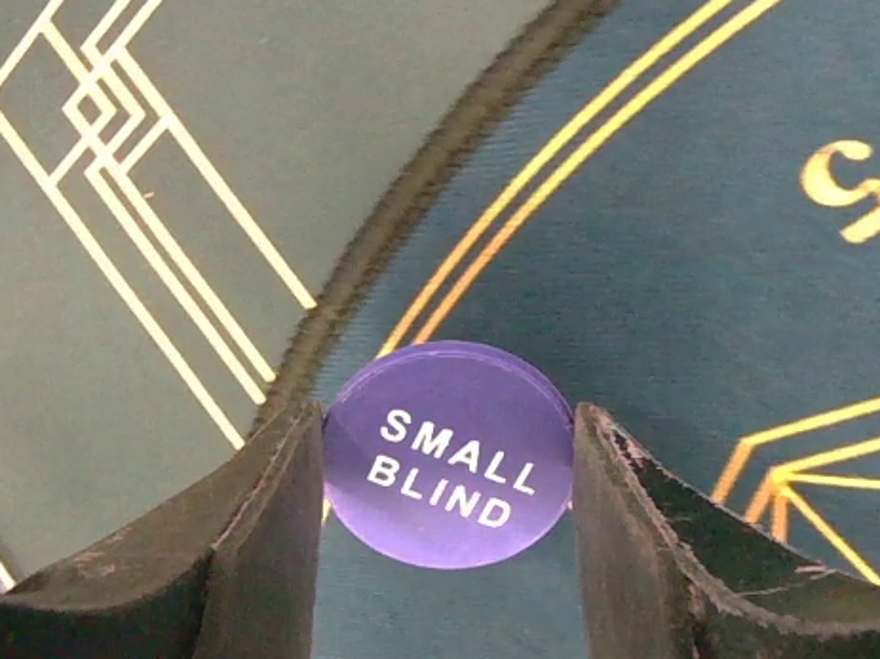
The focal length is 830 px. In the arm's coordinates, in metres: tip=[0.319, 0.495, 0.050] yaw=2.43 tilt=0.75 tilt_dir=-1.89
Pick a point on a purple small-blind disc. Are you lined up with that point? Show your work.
Purple small-blind disc: pixel (445, 418)
Where the gripper would land if it went straight down: (447, 466)
Error right in the picture ≈ 0.000 m
Error up in the picture ≈ 0.009 m
Picture right, in the arm's axes = (cos(yaw), sin(yaw)) = (cos(2.43), sin(2.43)) = (-0.757, 0.653)
Picture up, in the arm's axes = (-sin(yaw), cos(yaw)) = (-0.653, -0.757)
Move = error right × picture right + error up × picture up = 0.000 × (-0.757, 0.653) + 0.009 × (-0.653, -0.757) = (-0.006, -0.007) m
Target = tip + move = (0.319, 0.495) + (-0.006, -0.007) = (0.313, 0.488) m
Length of the move = √((-0.006)² + (-0.007)²) = 0.009 m
Lined up (within 0.02 m)? 0.009 < 0.02, so yes
